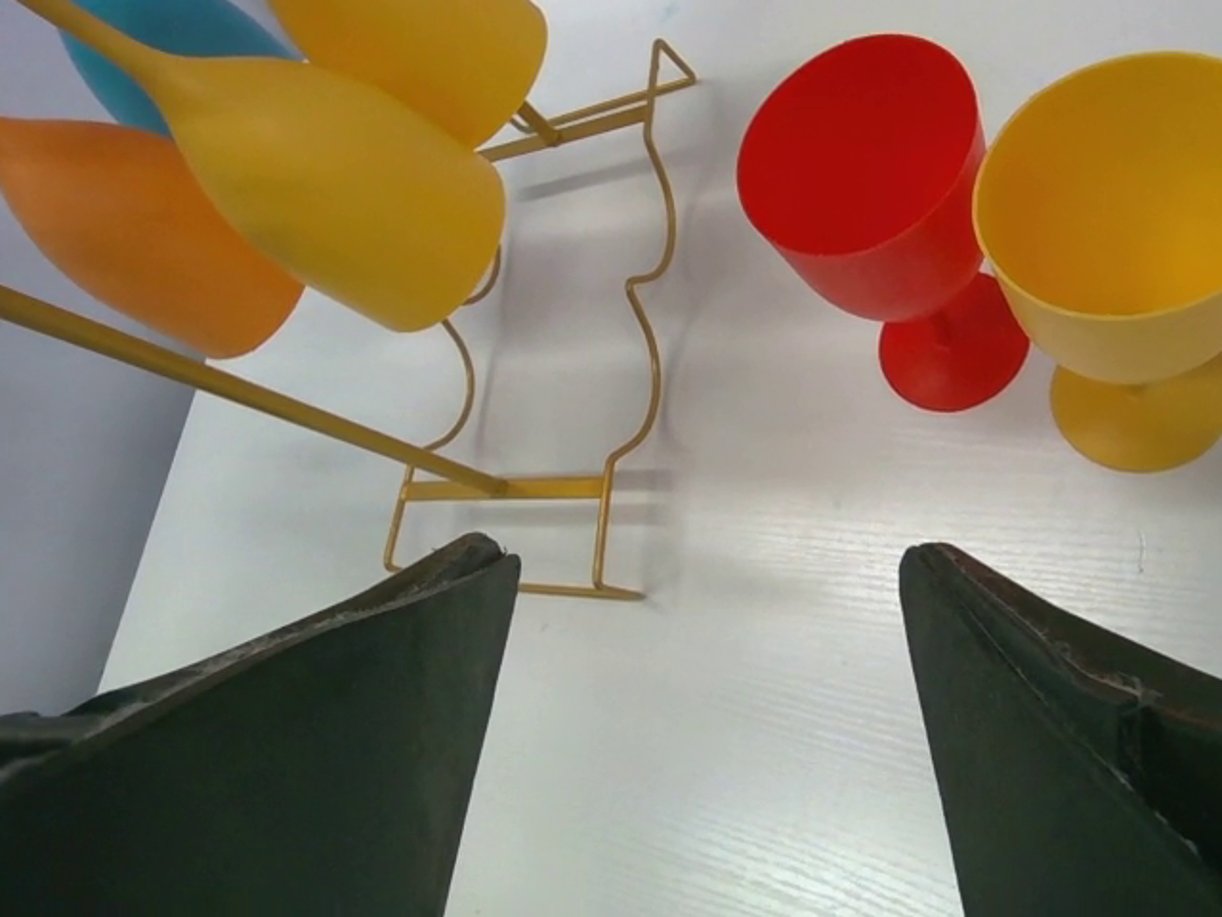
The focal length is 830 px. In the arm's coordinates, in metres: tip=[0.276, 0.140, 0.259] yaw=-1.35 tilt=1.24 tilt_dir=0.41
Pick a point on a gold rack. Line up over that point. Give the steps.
Gold rack: pixel (65, 325)
Spot straight below the gripper: (990, 656)
Gap right in the picture ≈ -0.234 m
Gap up in the picture ≈ 0.095 m
Picture right, in the arm's axes = (cos(yaw), sin(yaw)) = (cos(-1.35), sin(-1.35)) = (0.219, -0.976)
Picture up, in the arm's axes = (-sin(yaw), cos(yaw)) = (0.976, 0.219)
Move = gap right × picture right + gap up × picture up = -0.234 × (0.219, -0.976) + 0.095 × (0.976, 0.219) = (0.041, 0.249) m
Target = tip + move = (0.276, 0.140) + (0.041, 0.249) = (0.317, 0.389) m
Distance to move = √(0.041² + 0.249²) = 0.252 m
Lined up already (within 0.02 m)? 0.252 ≥ 0.02, so no
